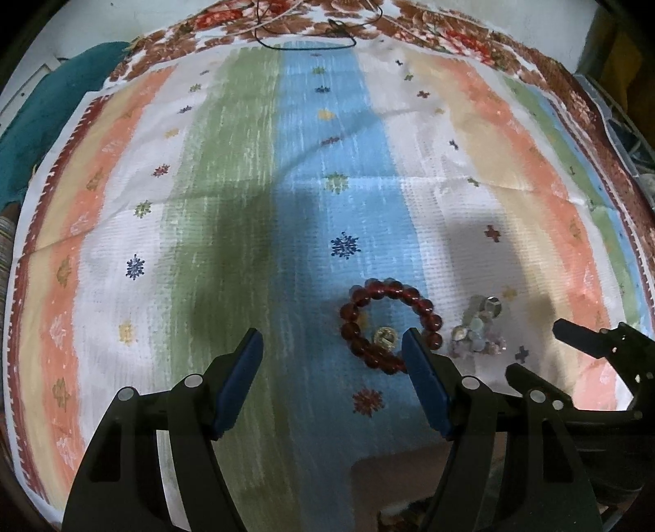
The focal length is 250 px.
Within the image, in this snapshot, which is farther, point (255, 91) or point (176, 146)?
point (255, 91)

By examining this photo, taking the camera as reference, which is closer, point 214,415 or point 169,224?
point 214,415

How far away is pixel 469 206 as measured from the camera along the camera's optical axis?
0.21 meters

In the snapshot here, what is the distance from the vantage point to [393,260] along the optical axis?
0.19 meters

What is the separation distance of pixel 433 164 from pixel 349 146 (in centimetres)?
8.7

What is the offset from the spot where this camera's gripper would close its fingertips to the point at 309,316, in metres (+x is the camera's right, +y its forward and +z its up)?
(-0.015, 0.042, 0.003)

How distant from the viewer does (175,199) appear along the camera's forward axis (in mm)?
197

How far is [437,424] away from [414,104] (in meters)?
0.34

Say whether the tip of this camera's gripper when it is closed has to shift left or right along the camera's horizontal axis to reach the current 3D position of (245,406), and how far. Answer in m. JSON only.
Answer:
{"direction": "left", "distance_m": 0.057}

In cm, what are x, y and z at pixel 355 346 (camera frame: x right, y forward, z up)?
(1.6, 16.6, -5.2)

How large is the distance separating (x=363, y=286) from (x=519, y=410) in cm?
13.4

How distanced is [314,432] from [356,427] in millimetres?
29

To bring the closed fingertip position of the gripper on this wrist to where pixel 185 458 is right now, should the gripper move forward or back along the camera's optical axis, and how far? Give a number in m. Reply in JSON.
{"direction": "back", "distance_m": 0.089}

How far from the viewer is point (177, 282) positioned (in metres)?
0.17

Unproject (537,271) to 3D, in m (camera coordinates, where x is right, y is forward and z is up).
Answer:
(0.209, 0.193, -0.002)

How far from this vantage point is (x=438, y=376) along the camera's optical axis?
79mm

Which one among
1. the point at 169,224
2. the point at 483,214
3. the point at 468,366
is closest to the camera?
the point at 468,366

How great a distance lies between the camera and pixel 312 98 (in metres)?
0.26

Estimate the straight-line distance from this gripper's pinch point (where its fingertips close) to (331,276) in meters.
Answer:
0.06

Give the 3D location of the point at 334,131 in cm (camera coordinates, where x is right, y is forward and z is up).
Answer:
(0.3, 23.5, 14.5)

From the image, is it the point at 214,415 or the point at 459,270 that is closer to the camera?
the point at 214,415

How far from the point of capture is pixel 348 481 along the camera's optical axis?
0.423 feet

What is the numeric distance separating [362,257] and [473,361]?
120 millimetres

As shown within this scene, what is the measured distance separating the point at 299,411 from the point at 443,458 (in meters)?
0.12

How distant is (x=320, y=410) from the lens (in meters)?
0.15

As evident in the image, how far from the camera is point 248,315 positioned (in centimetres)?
16.8

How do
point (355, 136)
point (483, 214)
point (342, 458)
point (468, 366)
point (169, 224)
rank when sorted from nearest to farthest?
point (342, 458), point (468, 366), point (169, 224), point (483, 214), point (355, 136)
